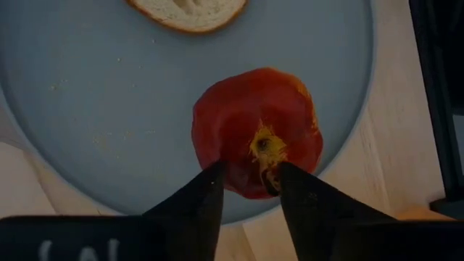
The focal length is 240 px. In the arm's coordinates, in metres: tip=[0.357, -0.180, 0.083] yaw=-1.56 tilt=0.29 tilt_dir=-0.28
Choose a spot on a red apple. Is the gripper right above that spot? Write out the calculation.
Red apple: pixel (253, 130)
Where the gripper would land: (253, 171)
Gap right in the image ≈ -0.001 m
Gap up in the image ≈ 0.020 m
Image right, in the arm's axes = (cos(yaw), sin(yaw)) = (cos(-1.56), sin(-1.56)) = (0.011, -1.000)
Image up, in the arm's axes = (-sin(yaw), cos(yaw)) = (1.000, 0.011)
Move = gap right * image right + gap up * image up = -0.001 * (0.011, -1.000) + 0.020 * (1.000, 0.011) = (0.020, 0.001) m
New position = tip + move = (0.357, -0.180) + (0.020, 0.001) = (0.377, -0.179) m
Length of the move = sqrt(0.020^2 + 0.001^2) = 0.02002 m
Lined up (within 0.02 m)? 0.02002 >= 0.02, so no
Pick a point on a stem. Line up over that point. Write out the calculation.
Stem: pixel (267, 174)
Where the gripper would land: (253, 171)
Gap right in the image ≈ 0.007 m
Gap up in the image ≈ -0.001 m
Image right, in the arm's axes = (cos(yaw), sin(yaw)) = (cos(-1.56), sin(-1.56)) = (0.011, -1.000)
Image up, in the arm's axes = (-sin(yaw), cos(yaw)) = (1.000, 0.011)
Move = gap right * image right + gap up * image up = 0.007 * (0.011, -1.000) + (-0.001) * (1.000, 0.011) = (-0.001, -0.007) m
New position = tip + move = (0.357, -0.180) + (-0.001, -0.007) = (0.356, -0.187) m
Length of the move = sqrt((-0.001)^2 + (-0.007)^2) = 0.007 m
Lined up before moving (within 0.02 m)? 0.007 < 0.02, so yes
